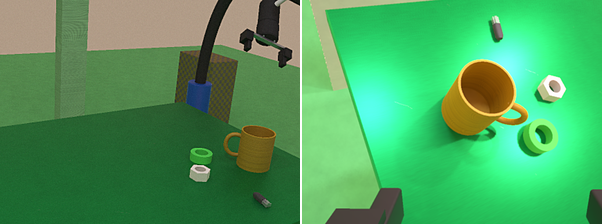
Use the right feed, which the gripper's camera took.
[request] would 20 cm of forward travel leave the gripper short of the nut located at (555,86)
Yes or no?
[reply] Yes
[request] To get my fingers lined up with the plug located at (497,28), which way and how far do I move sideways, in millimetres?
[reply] Right 25 mm
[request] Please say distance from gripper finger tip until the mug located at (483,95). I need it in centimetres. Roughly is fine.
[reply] 29 cm
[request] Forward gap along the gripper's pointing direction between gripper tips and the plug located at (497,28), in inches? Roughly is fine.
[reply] 15 in
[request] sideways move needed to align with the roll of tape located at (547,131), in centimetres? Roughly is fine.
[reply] Right 10 cm
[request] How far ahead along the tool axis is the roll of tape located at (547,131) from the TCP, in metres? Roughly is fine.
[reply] 0.29 m
